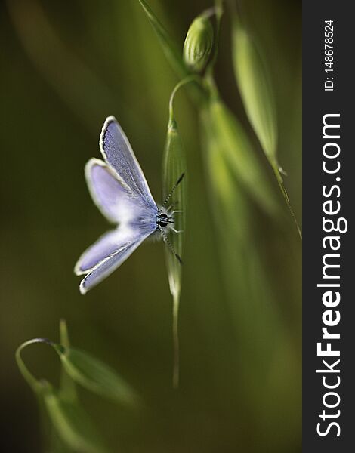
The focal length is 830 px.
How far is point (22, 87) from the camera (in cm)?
17.3
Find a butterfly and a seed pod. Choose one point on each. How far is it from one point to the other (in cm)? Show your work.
Butterfly: at (121, 207), depth: about 13.2 cm
Seed pod: at (198, 44), depth: about 11.9 cm
Difference in the image plane: about 2.6 cm
Depth difference = 13.2 - 11.9 = 1.3 cm
Distance = sqrt(difference in the image plane^2 + depth difference^2) = sqrt(2.6^2 + 1.3^2) = 2.9 cm
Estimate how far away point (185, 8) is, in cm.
17.3
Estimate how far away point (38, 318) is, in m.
0.17
